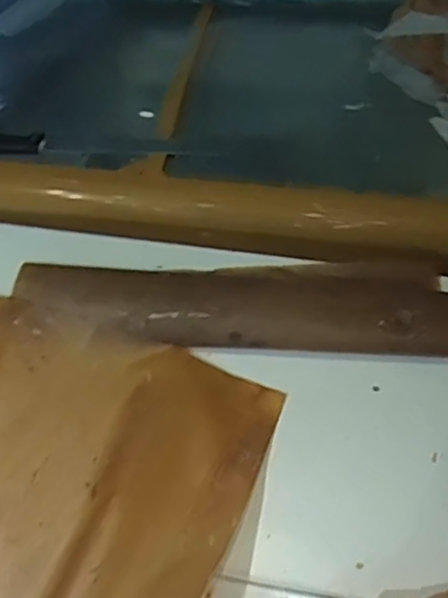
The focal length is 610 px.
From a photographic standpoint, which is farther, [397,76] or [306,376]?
[397,76]

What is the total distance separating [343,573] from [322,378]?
14.7 centimetres

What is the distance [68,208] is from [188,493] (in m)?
0.323

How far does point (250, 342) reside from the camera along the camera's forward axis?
535mm

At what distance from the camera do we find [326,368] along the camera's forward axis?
0.531 meters

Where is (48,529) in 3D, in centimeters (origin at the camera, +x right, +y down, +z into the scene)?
(-13.6, 17.7, 48.6)

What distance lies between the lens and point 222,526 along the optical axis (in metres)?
0.461

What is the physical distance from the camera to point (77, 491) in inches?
19.58

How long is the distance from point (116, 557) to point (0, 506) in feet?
0.366

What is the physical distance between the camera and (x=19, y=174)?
0.653m

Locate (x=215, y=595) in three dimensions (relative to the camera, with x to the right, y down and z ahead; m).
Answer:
(-0.007, 0.212, 0.458)

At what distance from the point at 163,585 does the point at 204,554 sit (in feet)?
0.114

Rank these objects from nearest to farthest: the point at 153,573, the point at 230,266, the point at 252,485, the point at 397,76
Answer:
the point at 153,573 < the point at 252,485 < the point at 230,266 < the point at 397,76

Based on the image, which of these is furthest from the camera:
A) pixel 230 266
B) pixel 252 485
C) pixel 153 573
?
pixel 230 266

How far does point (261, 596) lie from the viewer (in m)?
0.456

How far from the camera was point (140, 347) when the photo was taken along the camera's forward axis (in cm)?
53.5

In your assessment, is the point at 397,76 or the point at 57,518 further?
the point at 397,76

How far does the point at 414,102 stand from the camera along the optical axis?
672 mm

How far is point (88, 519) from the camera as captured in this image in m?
0.464

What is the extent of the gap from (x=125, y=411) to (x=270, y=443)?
124mm

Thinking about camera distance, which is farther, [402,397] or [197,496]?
[402,397]

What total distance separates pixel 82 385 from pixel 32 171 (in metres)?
0.264

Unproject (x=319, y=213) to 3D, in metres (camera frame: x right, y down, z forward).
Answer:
(0.096, -0.086, 0.605)
